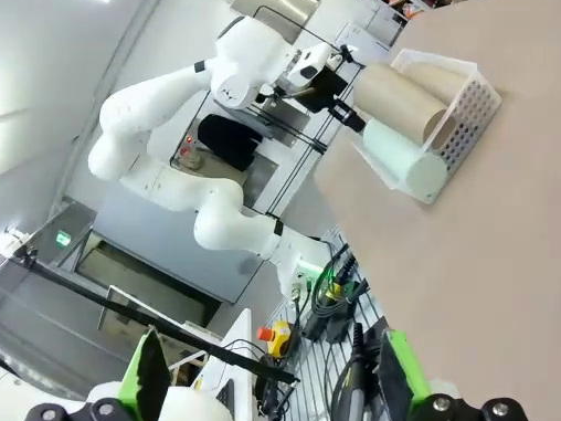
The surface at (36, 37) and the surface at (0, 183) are 4 feet apart.
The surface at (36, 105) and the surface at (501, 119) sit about 11 feet from each other.
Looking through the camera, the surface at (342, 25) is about 13 feet away.
